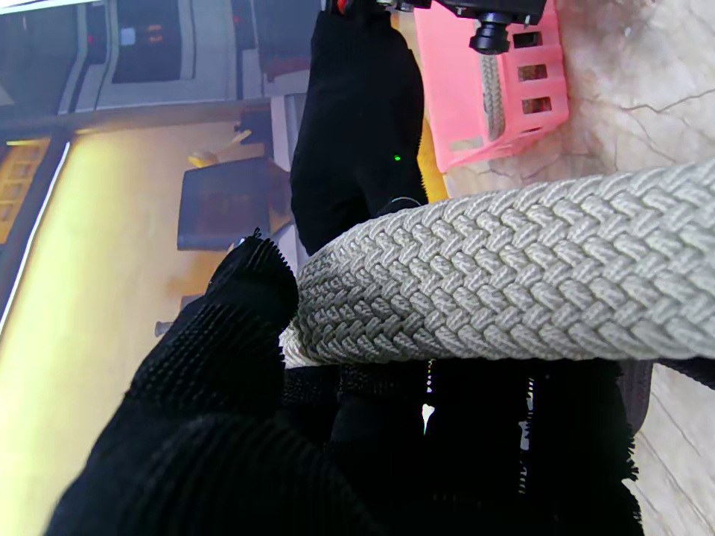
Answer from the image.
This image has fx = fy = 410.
**The braided strap at (570,260) is how far from the camera?**
66 millimetres.

**Please determine how far apart the braided strap at (570,260) and point (621,32) are.**
267 millimetres.

**Pick the nearer of point (666,80) and point (78,449).**
Point (666,80).

**Which is further off, point (328,351) or point (621,32)?**
Point (621,32).

**What's the camera-distance offset of point (97,129) beyond point (219,212)?**
100 millimetres.

**Measure the straight-line distance from point (97,129) to point (79,455).**
539 millimetres.

**Give me the range from the camera to point (79,455).**
405 millimetres.

**How long would a straight line from point (219,212) to point (666,80) be?**
532 millimetres.

